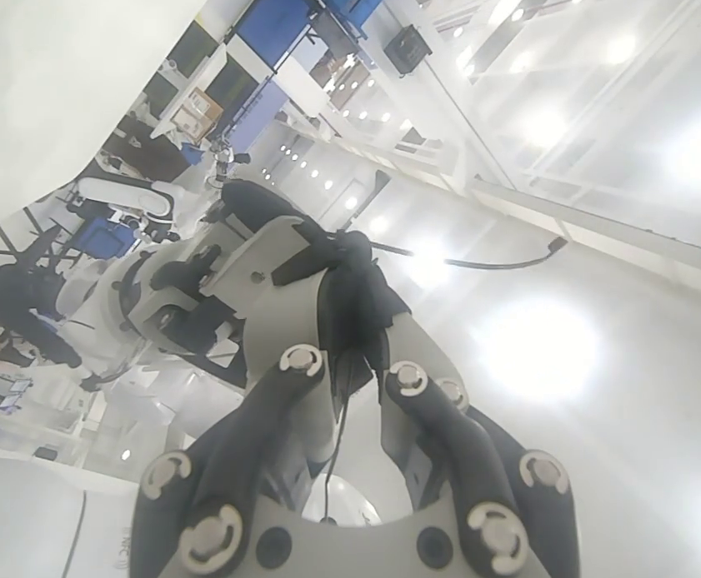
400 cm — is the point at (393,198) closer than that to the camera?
No.
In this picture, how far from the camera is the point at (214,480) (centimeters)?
Looks like 7 cm.
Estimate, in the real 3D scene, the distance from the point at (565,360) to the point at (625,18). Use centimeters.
I'd say 423 cm.
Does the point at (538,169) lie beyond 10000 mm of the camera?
No.
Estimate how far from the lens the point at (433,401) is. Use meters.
The camera is 0.09 m from the point at (433,401).
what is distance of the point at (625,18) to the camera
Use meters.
4.34 m from the camera.
